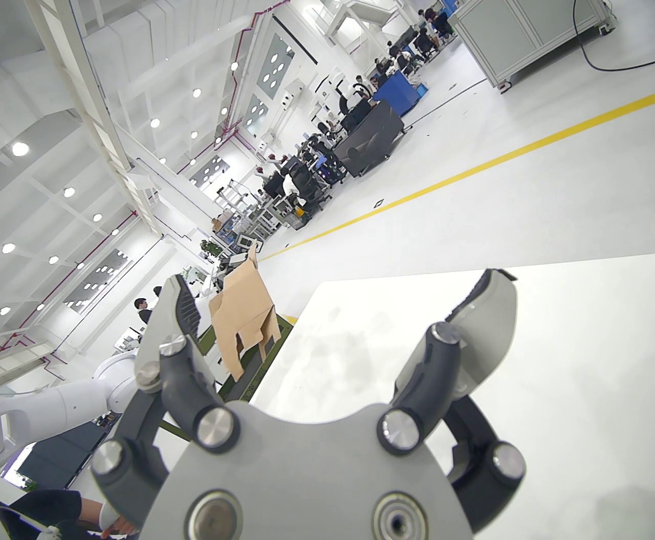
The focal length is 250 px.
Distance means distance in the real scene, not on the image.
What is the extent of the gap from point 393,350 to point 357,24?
8286mm

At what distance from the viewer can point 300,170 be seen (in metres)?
3.319

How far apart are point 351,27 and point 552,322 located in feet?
27.144

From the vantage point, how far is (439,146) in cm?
237.5

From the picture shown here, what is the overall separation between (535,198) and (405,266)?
2.569 feet

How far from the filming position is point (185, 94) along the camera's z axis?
180.92 inches

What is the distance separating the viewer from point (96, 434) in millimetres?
2638

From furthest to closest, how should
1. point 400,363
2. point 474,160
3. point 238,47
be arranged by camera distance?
point 238,47
point 474,160
point 400,363

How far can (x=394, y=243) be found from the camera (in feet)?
6.032

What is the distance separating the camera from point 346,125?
2.949 metres

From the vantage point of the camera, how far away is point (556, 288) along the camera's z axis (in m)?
0.323

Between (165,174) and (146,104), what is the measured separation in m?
1.390

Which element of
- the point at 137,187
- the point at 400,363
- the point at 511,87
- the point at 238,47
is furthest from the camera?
the point at 238,47

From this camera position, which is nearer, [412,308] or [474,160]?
[412,308]

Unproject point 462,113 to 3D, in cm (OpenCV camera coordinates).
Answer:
(147.7, -154.9, 251.9)

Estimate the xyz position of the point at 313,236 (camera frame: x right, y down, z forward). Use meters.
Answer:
(-0.143, -0.279, 3.136)

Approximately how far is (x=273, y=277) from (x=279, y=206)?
1.026 m

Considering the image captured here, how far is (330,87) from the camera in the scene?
282.7 centimetres

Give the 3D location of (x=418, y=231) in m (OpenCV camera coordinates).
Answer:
(0.664, -0.188, 1.729)

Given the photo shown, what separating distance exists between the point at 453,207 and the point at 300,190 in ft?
7.099

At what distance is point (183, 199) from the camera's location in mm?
4097

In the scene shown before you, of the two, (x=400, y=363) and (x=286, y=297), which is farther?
(x=286, y=297)

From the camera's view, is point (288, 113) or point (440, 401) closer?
point (440, 401)
